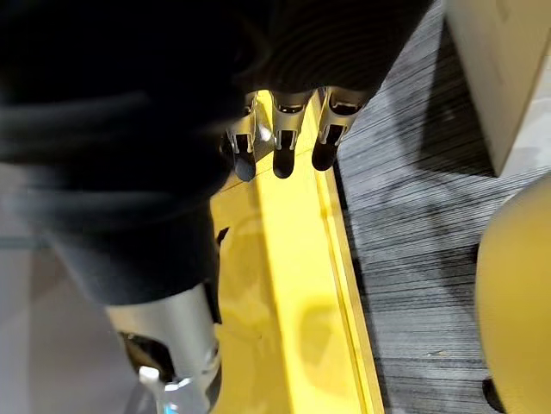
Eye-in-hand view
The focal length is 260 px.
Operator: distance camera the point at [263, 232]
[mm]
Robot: 474 millimetres.
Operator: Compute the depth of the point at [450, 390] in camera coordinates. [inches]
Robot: 19.0 inches.
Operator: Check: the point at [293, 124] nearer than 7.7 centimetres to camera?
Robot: No.
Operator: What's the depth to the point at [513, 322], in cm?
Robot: 12.2 centimetres.
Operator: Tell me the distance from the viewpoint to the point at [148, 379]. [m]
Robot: 0.068 metres.
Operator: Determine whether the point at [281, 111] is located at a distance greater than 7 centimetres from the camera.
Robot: Yes.
